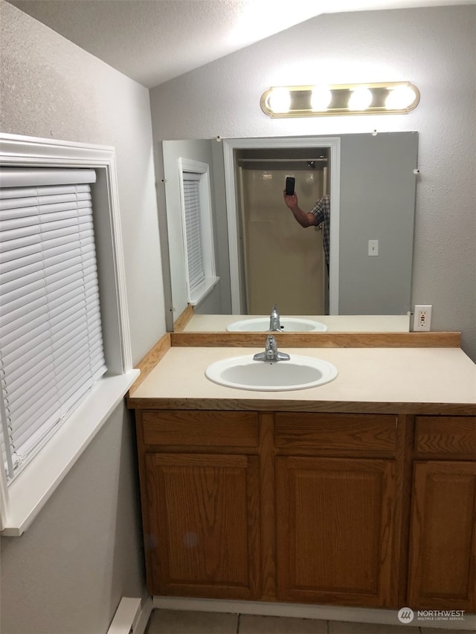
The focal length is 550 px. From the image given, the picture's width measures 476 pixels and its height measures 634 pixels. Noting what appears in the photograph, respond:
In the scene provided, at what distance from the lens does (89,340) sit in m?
1.69

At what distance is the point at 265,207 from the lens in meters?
2.29

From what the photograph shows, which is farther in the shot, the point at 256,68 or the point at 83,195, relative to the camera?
the point at 256,68

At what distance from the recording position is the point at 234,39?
1.97 metres

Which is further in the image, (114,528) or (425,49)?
(425,49)

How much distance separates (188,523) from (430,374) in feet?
3.31

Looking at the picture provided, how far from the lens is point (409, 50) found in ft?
6.86

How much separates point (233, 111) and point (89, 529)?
1633 mm

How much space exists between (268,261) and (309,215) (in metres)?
0.25

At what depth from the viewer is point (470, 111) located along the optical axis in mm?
2104

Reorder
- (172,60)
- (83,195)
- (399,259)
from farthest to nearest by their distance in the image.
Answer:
(399,259) > (172,60) > (83,195)

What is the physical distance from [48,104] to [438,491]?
1.64 meters

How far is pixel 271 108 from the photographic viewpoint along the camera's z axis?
2.20m

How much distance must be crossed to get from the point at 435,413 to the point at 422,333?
61cm

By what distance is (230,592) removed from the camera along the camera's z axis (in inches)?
79.4

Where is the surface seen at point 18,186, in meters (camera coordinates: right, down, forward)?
(-0.48, -0.29, 1.23)

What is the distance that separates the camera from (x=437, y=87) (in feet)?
6.91

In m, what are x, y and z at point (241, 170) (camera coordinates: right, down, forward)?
(0.01, -0.60, 2.28)

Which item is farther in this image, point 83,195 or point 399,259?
point 399,259

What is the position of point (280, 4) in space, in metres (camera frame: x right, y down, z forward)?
(0.13, -0.98, 1.74)

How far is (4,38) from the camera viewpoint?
1.12 metres

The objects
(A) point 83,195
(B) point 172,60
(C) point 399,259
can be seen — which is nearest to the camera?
(A) point 83,195

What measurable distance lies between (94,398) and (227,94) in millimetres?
1325
